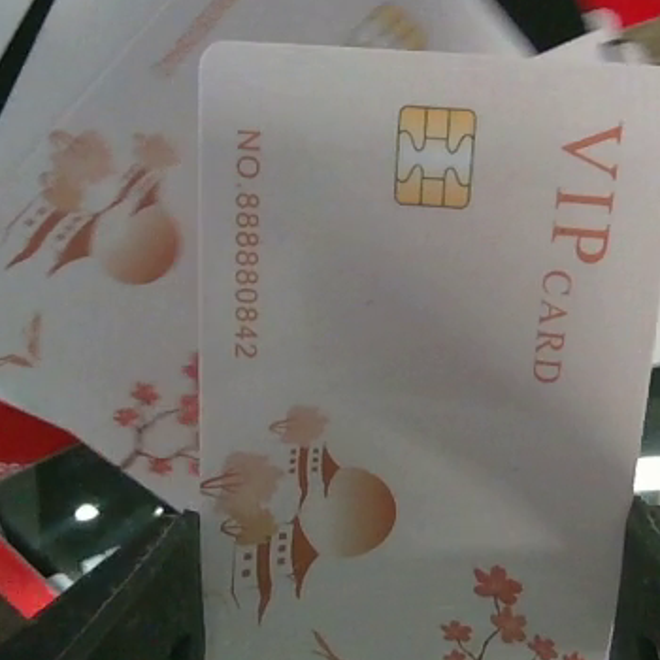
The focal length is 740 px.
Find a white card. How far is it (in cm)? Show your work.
Pixel: (434, 229)
Opposite edges: (205, 378), (648, 385)
Size in the image = √((648 - 205)² + (385 - 378)²) = 443 px
Physical size ≈ 5.3 cm
Distance = focal length · physical size / size in the image = 740 · 5.3 / 443 = 8.9 cm
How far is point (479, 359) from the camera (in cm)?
8.7
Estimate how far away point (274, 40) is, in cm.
11.0
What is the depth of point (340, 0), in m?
0.111
